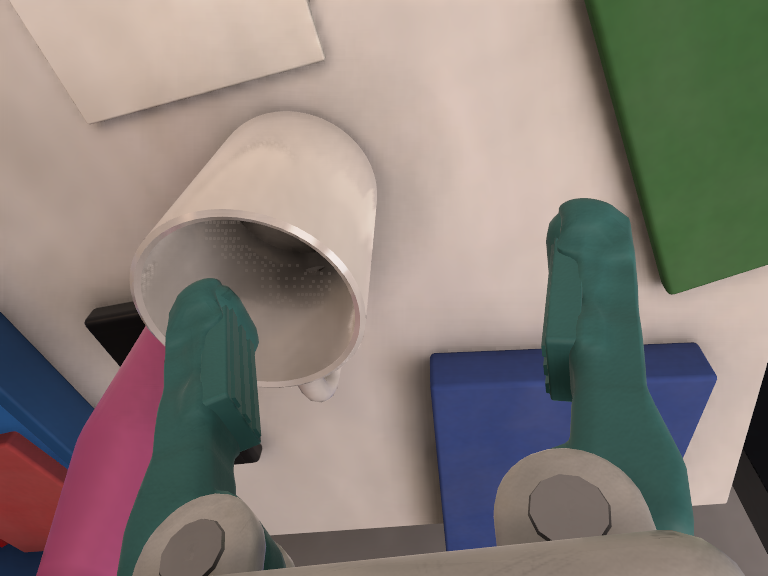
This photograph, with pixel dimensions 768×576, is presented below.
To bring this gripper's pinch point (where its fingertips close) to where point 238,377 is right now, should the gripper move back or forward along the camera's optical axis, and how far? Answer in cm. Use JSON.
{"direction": "back", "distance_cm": 2.1}

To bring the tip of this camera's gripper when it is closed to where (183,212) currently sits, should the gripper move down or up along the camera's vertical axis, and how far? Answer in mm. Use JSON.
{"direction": "up", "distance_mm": 19}

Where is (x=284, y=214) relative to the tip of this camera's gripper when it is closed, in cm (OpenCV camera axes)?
(-3.1, -1.9, 2.5)

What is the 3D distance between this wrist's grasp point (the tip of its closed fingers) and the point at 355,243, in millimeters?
49

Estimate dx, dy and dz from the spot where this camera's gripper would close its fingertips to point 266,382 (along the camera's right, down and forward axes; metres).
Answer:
(-0.046, 0.039, 0.068)

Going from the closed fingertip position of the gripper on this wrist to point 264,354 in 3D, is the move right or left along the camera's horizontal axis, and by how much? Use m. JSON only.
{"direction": "left", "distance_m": 0.049}

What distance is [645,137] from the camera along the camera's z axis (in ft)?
0.66

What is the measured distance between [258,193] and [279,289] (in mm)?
84

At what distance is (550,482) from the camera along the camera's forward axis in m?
0.06

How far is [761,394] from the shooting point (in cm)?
68.5

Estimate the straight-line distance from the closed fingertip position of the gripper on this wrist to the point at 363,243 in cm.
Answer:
5.7

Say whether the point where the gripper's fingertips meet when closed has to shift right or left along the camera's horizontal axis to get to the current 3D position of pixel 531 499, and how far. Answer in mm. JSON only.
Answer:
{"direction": "right", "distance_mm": 17}

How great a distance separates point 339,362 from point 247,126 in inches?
4.05

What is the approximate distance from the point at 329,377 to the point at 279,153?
10.1 centimetres

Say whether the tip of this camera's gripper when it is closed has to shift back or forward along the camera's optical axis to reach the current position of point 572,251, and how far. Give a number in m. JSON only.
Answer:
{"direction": "back", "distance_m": 0.025}

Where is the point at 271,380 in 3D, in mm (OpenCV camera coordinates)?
(-43, 35, 191)

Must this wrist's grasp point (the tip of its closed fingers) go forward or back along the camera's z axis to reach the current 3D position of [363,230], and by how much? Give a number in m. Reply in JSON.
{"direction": "forward", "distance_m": 0.060}

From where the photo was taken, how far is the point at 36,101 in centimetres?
21.9

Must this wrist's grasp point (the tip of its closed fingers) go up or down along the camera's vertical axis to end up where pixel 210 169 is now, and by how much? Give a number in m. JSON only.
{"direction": "up", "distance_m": 0.038}

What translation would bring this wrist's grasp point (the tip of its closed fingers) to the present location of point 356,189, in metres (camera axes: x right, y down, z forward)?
(-0.012, -0.034, 0.069)
